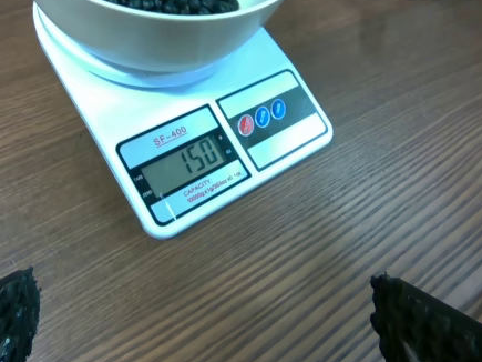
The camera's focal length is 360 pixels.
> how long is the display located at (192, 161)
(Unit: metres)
About 0.050 m
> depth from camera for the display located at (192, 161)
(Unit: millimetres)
About 223 mm
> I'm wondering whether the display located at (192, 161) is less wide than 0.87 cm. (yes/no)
No
